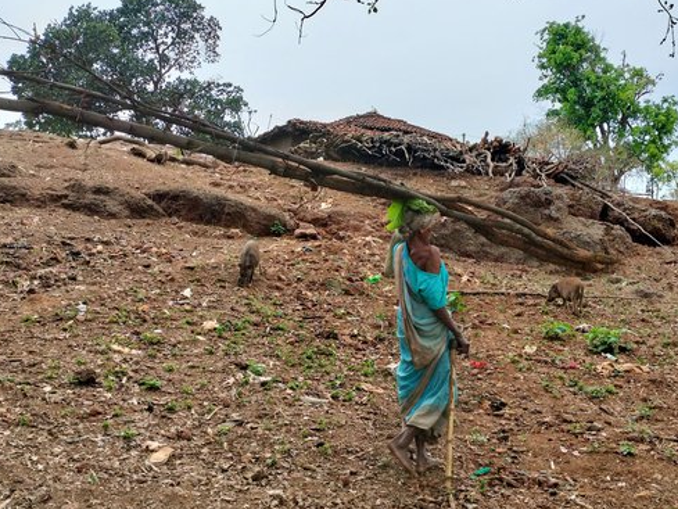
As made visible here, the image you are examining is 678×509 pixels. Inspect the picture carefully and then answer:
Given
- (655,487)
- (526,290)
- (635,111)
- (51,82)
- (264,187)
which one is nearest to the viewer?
(51,82)

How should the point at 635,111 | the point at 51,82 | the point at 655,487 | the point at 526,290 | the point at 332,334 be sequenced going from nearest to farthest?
the point at 51,82 < the point at 655,487 < the point at 332,334 < the point at 526,290 < the point at 635,111

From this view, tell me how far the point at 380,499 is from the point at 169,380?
1999 millimetres

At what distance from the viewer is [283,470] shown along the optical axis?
4.17 metres

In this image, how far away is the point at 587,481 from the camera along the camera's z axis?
161 inches

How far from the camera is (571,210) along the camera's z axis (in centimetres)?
1278

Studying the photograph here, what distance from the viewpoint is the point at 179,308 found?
6.66m

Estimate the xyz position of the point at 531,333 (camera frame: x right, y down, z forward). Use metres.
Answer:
(1.97, 0.81, 6.99)

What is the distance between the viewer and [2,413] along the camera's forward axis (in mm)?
4454

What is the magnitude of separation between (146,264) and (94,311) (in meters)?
1.51

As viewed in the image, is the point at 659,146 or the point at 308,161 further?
the point at 659,146

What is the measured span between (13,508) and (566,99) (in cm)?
2895

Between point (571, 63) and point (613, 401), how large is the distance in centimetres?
2631

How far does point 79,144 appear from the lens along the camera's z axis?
11939mm

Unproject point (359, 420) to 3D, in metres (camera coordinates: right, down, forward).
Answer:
(0.15, 1.16, 4.90)

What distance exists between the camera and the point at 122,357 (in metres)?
5.49

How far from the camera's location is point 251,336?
6279 millimetres

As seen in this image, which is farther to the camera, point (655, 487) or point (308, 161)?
point (655, 487)

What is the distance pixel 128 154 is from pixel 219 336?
679cm

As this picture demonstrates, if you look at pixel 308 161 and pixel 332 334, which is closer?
pixel 308 161

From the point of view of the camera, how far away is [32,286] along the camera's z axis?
6.80m

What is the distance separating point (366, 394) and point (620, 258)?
7.51 meters

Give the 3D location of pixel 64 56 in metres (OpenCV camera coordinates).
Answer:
(-0.87, -0.63, 2.29)
